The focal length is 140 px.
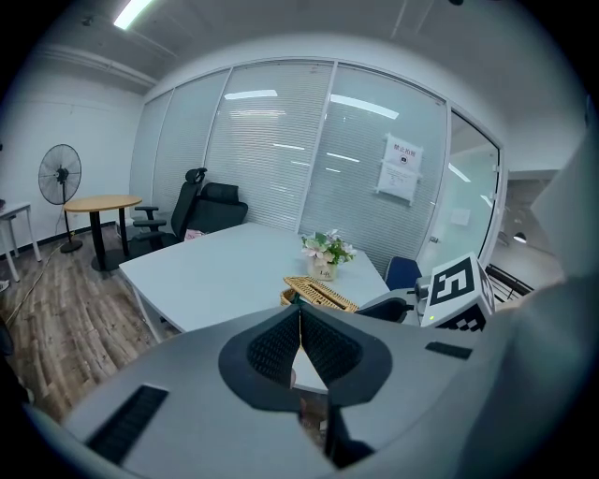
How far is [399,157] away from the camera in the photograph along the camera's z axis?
0.888 m

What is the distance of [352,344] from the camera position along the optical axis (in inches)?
2.32

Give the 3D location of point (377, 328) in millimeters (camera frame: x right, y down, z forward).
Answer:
(45, 52, 66)

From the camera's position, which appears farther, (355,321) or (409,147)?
(409,147)

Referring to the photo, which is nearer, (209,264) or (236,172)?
(209,264)

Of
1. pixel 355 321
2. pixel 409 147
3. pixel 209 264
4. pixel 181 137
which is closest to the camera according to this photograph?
pixel 355 321

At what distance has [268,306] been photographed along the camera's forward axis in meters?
0.369

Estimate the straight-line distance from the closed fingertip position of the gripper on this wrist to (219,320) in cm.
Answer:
29.5

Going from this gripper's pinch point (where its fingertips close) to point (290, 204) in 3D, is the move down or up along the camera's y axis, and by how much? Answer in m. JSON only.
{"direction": "up", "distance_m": 0.323}

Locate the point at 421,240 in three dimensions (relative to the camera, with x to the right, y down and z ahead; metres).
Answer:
(1.075, 0.030, 1.007)

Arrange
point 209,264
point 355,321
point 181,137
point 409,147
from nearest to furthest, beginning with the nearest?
point 355,321 → point 209,264 → point 409,147 → point 181,137

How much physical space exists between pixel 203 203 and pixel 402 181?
1.659 metres

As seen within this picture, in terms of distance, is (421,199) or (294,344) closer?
(294,344)

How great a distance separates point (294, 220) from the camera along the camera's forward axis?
1.157 m

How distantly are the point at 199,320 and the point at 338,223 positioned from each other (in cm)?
105.6

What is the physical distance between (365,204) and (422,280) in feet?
3.319

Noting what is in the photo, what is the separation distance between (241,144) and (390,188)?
4.304 ft

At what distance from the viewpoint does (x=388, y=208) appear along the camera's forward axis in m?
1.007

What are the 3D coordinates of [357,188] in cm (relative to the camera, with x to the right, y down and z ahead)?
(45.4, -38.1, 102.1)

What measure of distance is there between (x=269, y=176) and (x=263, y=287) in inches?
37.59

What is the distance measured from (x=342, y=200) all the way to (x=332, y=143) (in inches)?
18.18

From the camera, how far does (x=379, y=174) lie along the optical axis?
3.151 feet

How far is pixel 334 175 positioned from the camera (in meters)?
1.029

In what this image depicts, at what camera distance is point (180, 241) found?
39.96 inches

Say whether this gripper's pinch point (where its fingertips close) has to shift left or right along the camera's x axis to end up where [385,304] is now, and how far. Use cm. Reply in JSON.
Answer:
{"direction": "right", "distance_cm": 13.3}

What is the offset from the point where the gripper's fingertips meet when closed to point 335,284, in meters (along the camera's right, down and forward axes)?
(0.144, 0.143, 0.447)

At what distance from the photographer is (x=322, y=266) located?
21.72 inches
